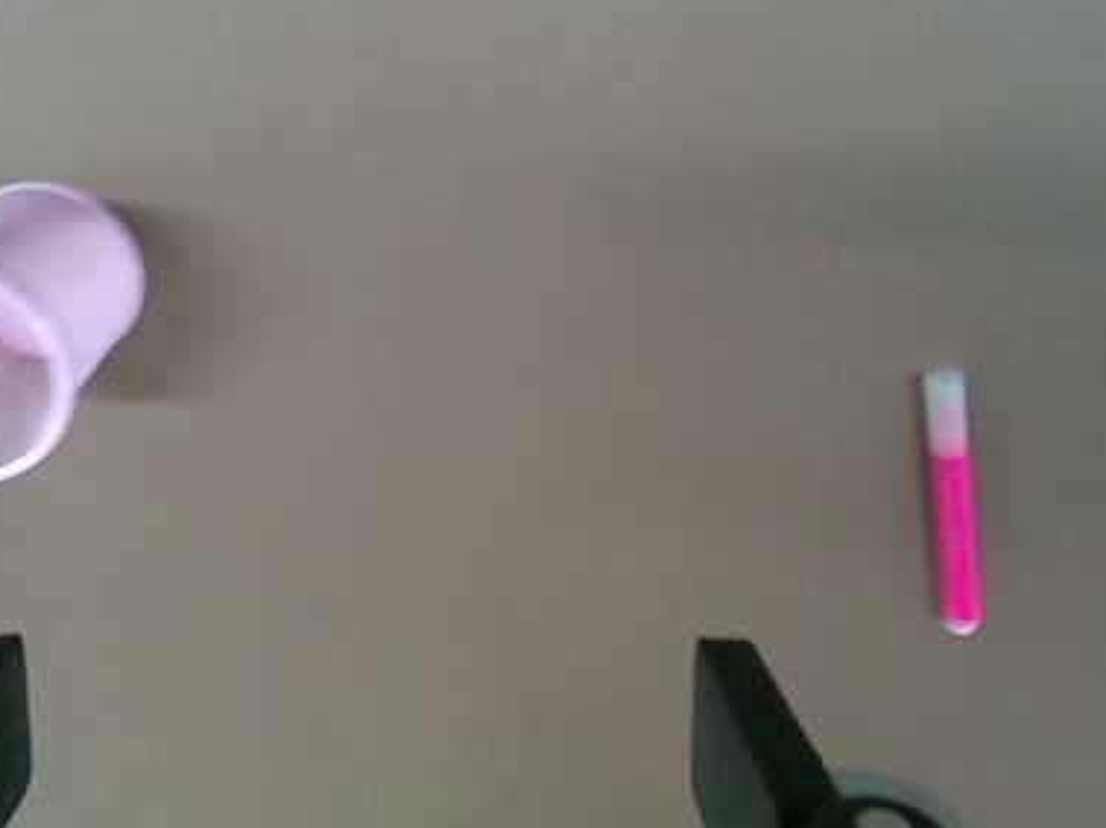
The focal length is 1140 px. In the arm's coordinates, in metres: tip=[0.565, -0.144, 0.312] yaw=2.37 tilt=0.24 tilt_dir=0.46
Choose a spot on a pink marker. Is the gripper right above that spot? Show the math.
Pink marker: pixel (946, 422)
Where the gripper would land: (466, 195)
Error right in the image: about 0.202 m
Error up in the image: about -0.100 m
Image right, in the arm's axes = (cos(yaw), sin(yaw)) = (cos(2.37), sin(2.37)) = (-0.717, 0.697)
Image up, in the arm's axes = (-sin(yaw), cos(yaw)) = (-0.697, -0.717)
Move = error right * image right + error up * image up = 0.202 * (-0.717, 0.697) + (-0.100) * (-0.697, -0.717) = (-0.075, 0.212) m
Target = tip + move = (0.565, -0.144) + (-0.075, 0.212) = (0.490, 0.068) m
Length of the move = sqrt((-0.075)^2 + 0.212^2) = 0.225 m
Lined up (within 0.02 m)? 0.225 >= 0.02, so no
